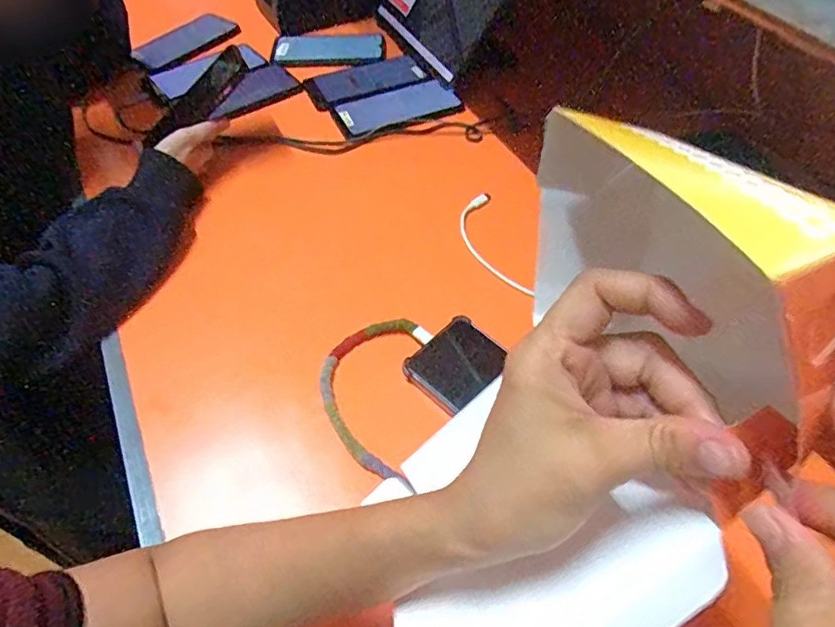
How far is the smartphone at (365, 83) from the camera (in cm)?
73.9
